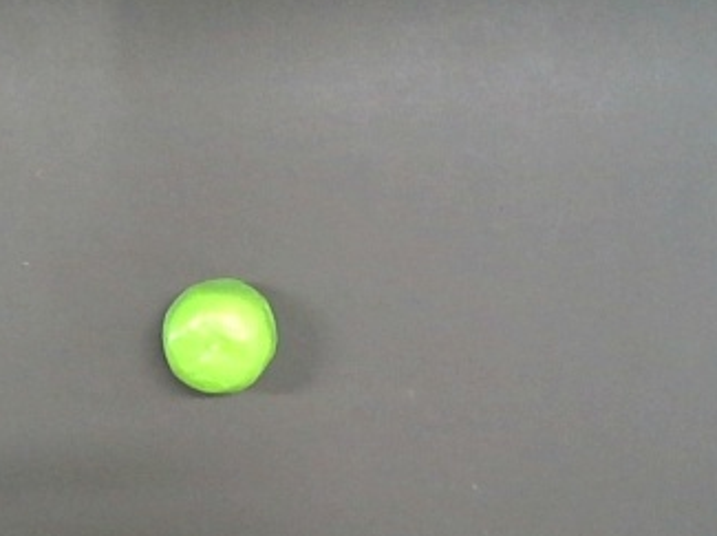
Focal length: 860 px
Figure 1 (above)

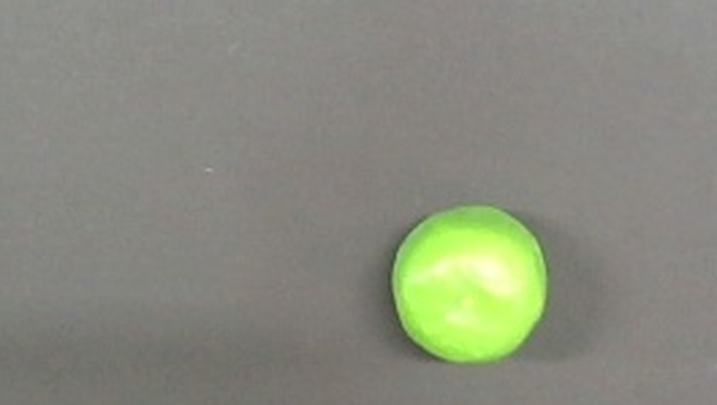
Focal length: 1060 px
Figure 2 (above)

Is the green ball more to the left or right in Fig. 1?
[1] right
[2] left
[2] left

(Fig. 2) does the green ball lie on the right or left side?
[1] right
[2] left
[1] right

